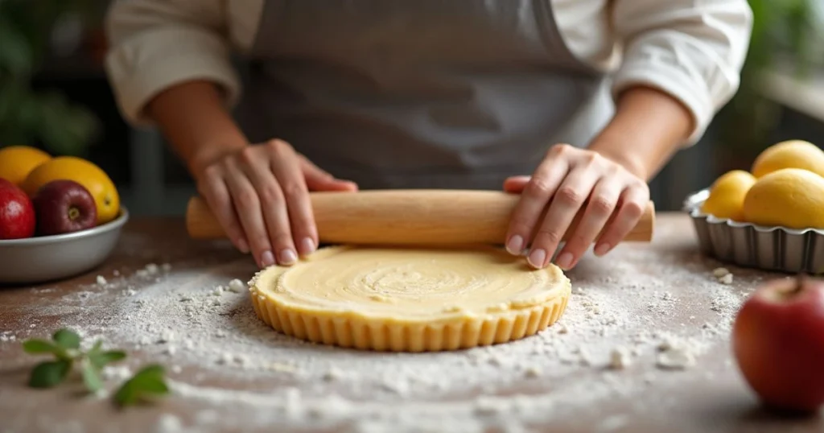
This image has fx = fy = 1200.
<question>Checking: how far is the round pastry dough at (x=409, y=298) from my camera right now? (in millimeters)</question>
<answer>Looks like 929 mm.</answer>
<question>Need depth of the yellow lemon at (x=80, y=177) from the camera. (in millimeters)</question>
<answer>I'd estimate 1083 mm.</answer>
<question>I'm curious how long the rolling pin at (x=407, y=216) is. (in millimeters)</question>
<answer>411 mm.</answer>
